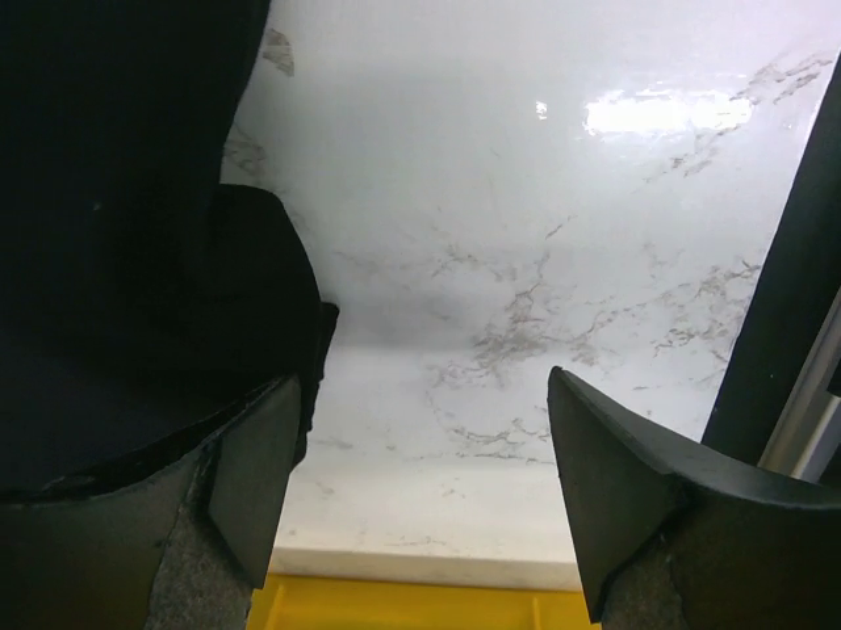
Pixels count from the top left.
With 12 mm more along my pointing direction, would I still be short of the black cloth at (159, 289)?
yes

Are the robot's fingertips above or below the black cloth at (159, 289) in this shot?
below

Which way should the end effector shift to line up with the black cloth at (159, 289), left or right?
left

